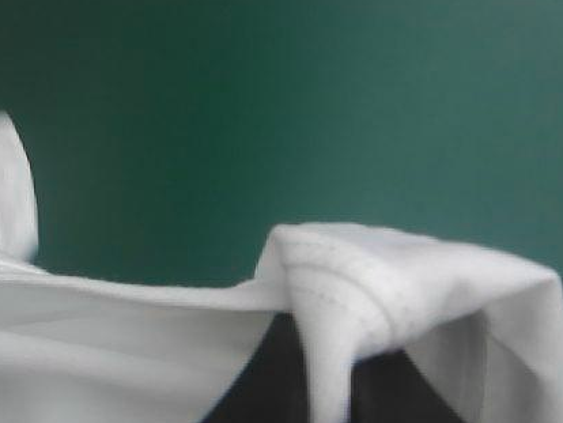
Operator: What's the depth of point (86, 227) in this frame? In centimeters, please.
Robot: Estimated at 54.1 cm.
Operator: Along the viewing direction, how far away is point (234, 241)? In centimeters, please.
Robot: Approximately 52.6 cm.
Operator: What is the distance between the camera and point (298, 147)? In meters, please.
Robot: The camera is 0.551 m from point (298, 147).
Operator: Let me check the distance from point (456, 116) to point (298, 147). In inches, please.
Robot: It comes to 5.3 in.
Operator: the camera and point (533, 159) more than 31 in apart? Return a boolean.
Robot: False
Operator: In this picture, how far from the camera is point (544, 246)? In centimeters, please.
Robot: Point (544, 246) sits about 50.0 cm away.
